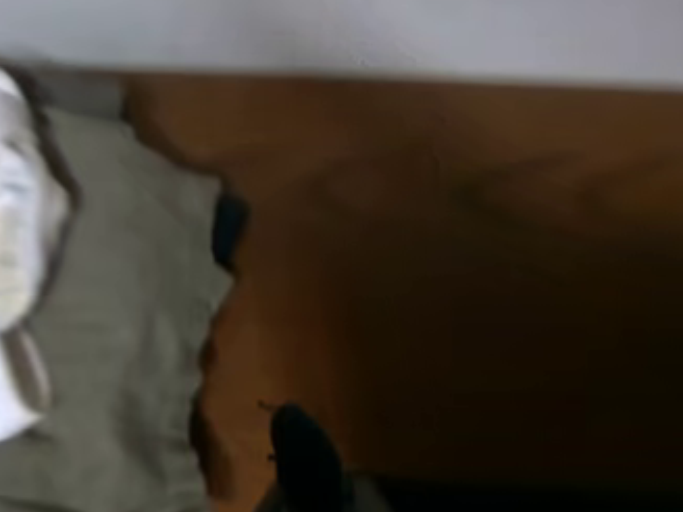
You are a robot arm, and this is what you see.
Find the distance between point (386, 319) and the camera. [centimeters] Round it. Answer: The depth is 46 centimeters.
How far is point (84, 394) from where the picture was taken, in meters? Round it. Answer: Roughly 0.35 meters from the viewpoint.
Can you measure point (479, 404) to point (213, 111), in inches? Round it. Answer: About 12 inches, straight-line.
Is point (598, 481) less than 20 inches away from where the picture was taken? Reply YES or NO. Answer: YES
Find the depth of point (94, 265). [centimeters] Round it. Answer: Approximately 38 centimeters.
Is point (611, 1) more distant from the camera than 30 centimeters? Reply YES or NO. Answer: YES
